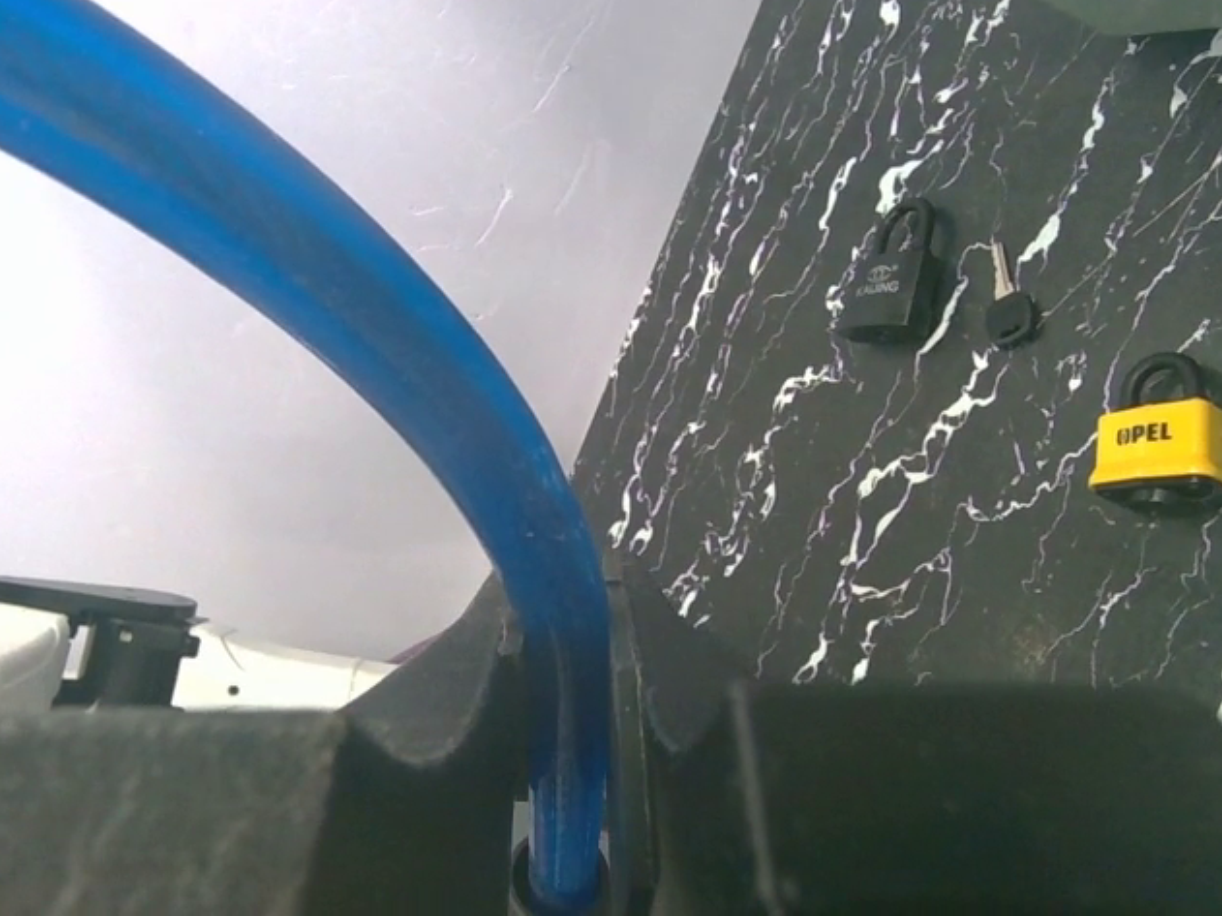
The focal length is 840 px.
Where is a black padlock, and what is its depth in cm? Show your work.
Location: (887, 316)
Endpoints: (860, 261), (937, 287)
Apparent size = √((937 - 860)² + (287 - 261)²) = 81 px
Physical size ≈ 4.9 cm
Distance from the camera = focal length · physical size / apparent size = 840 · 4.9 / 81 = 50.8 cm
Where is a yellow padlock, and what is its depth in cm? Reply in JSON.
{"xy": [1160, 471], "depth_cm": 33.6}
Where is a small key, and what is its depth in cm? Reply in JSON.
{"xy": [1013, 310], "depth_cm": 43.9}
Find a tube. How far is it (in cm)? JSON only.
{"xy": [16, 62], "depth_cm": 6.0}
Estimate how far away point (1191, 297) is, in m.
0.367
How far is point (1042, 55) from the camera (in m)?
0.461
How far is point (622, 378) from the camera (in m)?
0.798
